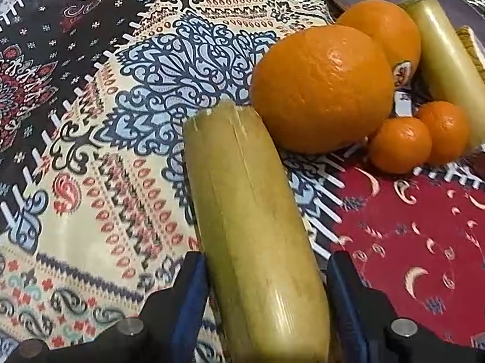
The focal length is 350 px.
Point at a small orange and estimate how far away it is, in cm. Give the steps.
Pixel: (401, 146)
Opposite edges: (394, 118), (405, 173)
Apparent span = √((405 − 394)² + (173 − 118)²) = 56 px
True span ≈ 2.7 cm
Depth = focal length × true span / apparent span = 350 × 2.7 / 56 = 16.9 cm
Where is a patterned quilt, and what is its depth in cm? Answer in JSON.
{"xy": [25, 202], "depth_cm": 12.1}
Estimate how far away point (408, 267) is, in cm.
13.7
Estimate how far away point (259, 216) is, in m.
0.106
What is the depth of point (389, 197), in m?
0.160
